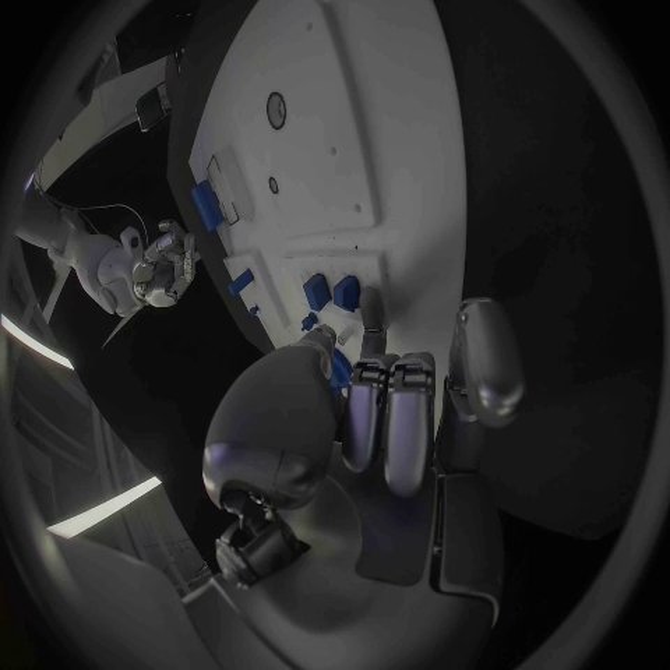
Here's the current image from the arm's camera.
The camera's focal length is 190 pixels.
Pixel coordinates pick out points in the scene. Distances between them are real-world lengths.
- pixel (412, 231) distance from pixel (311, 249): 9.4 centimetres
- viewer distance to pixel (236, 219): 18.0 centimetres
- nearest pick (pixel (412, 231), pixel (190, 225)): Pixel (412, 231)
